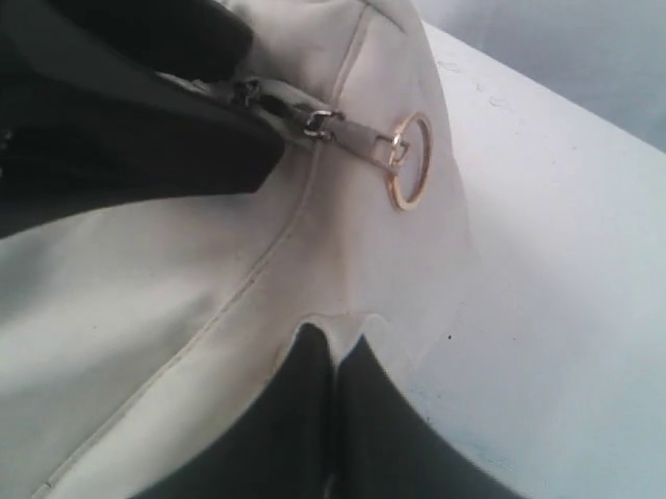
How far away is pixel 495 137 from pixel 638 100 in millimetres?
139

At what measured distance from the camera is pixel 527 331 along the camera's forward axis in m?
0.32

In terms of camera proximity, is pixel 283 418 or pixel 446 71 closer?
pixel 283 418

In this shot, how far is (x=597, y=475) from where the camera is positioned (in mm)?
284

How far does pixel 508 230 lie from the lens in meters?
0.35

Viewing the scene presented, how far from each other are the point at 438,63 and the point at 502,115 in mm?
67

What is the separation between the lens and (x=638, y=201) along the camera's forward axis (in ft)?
1.16

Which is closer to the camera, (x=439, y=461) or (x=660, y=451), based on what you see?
(x=439, y=461)

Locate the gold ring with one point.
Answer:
[409, 160]

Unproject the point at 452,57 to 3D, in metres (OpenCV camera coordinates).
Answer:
(0.096, -0.137, 0.410)

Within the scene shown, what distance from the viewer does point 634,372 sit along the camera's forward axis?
1.005ft

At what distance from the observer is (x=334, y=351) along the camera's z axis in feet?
0.33

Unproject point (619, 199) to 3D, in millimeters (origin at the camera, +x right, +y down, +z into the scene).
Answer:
(197, -21, 353)

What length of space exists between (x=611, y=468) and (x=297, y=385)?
0.903 feet

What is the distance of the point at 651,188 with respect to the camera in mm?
356

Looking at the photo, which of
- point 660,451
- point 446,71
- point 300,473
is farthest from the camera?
point 446,71

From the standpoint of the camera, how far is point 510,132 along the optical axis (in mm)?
379
